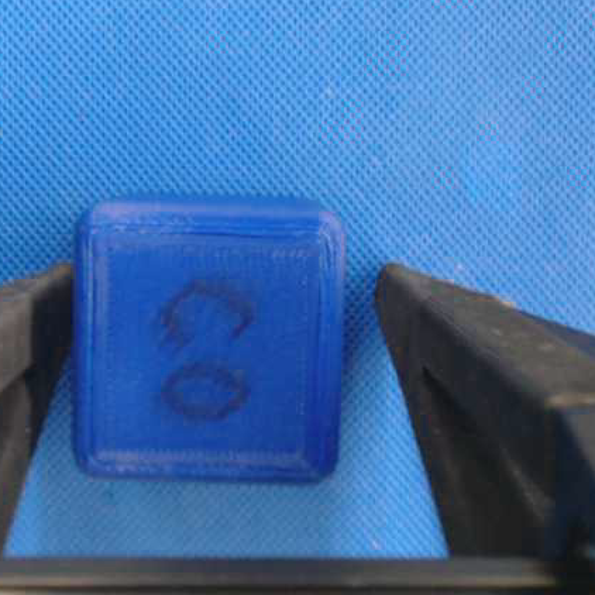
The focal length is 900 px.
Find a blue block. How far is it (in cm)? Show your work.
Pixel: (207, 299)
Edge pixels: (206, 477), (210, 200)
Apparent size = sqrt((210 - 206)^2 + (477 - 200)^2) = 277 px
Physical size: about 4.2 cm
Distance = focal length * physical size / apparent size = 900 * 4.2 / 277 = 13.6 cm
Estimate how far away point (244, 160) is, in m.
0.169
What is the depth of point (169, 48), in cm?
16.7
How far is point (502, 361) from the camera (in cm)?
10.8
